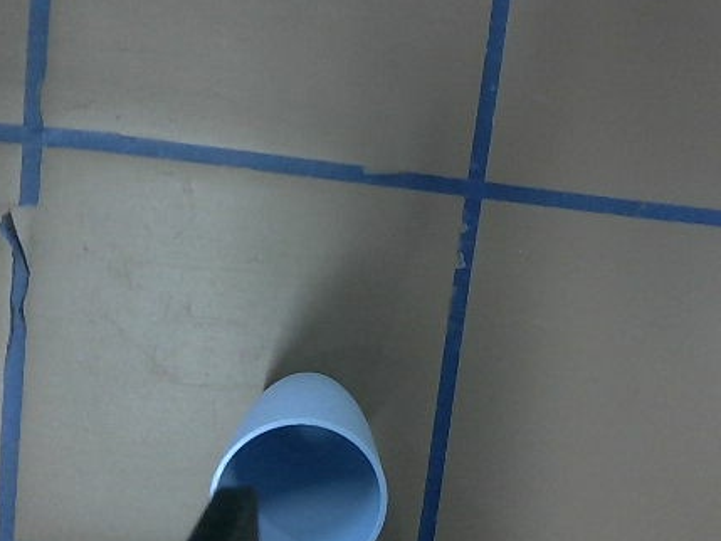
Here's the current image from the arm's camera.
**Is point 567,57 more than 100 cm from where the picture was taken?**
no

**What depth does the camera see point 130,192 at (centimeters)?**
roughly 43.8 cm

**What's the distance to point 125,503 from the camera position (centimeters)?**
roughly 47.4 cm

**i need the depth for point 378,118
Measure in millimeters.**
roughly 435 mm

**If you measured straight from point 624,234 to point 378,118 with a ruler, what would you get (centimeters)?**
roughly 16.1 cm

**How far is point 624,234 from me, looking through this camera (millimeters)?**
roughly 454 mm

